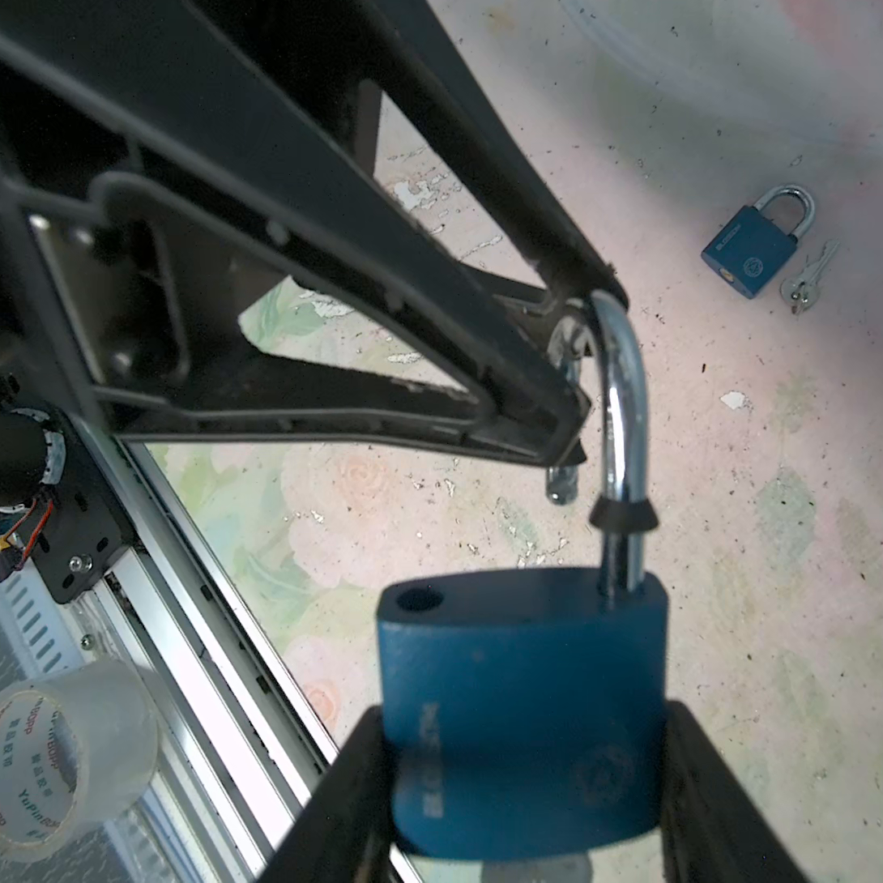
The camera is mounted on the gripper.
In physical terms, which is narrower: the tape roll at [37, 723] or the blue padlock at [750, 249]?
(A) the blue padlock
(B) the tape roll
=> A
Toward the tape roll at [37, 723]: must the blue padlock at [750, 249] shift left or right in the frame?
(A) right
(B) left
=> B
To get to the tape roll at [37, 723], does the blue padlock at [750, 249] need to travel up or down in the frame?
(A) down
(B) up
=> A
